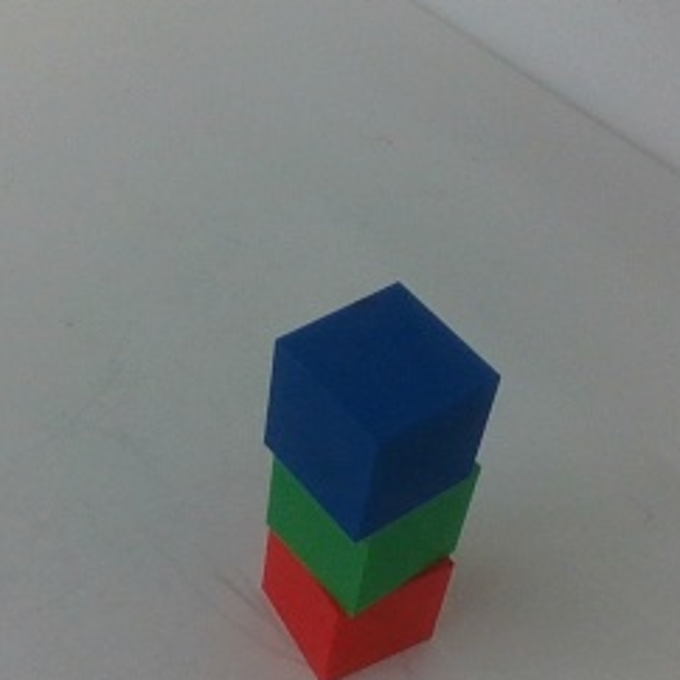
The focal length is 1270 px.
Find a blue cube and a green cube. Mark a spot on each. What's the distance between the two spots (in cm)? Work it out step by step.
Blue cube: at (383, 386), depth ≈ 38.3 cm
Green cube: at (366, 566), depth ≈ 42.1 cm
Offset in the image plane ≈ 5.9 cm
Depth offset = 42.1 - 38.3 = 3.8 cm
Distance = sqrt(offset in the image plane^2 + depth offset^2) = sqrt(5.9^2 + 3.8^2) = 7.0 cm
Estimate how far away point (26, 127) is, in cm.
68.5
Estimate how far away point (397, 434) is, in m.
0.373
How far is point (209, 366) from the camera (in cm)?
58.0
